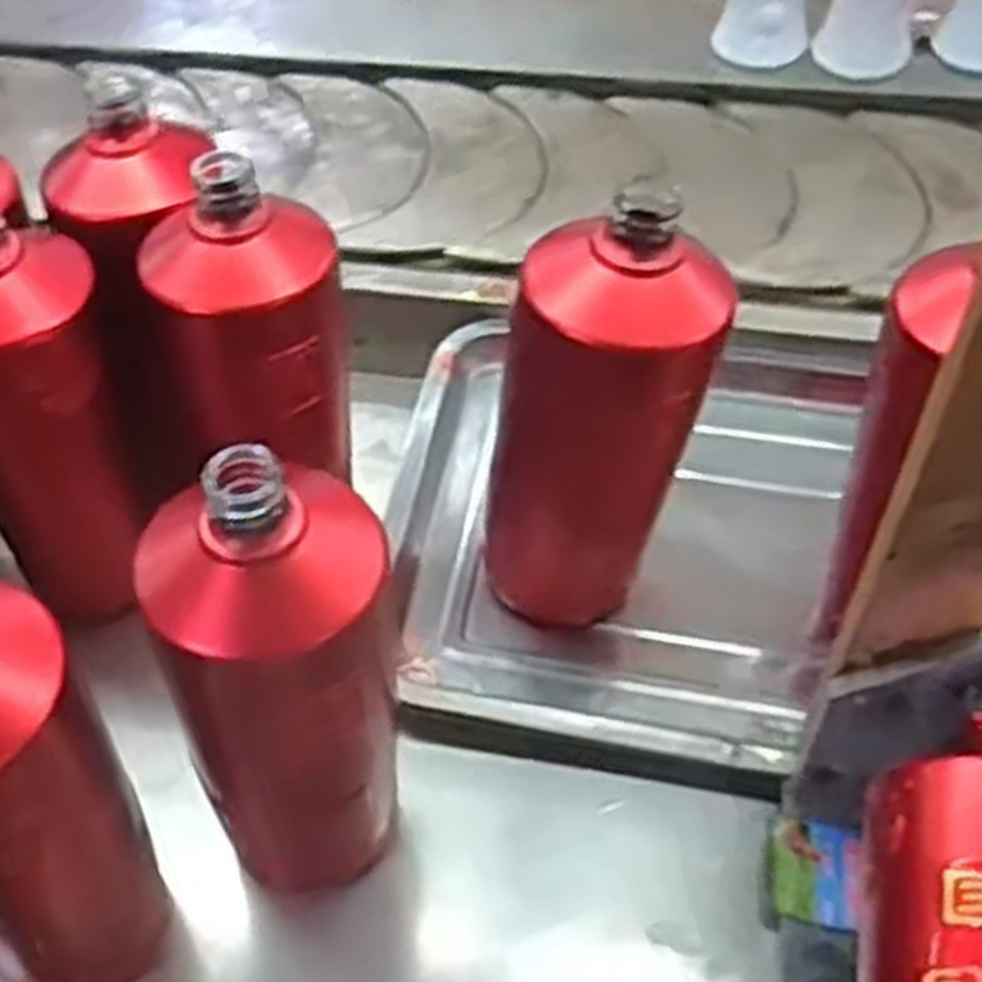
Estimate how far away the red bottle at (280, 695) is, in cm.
44.3
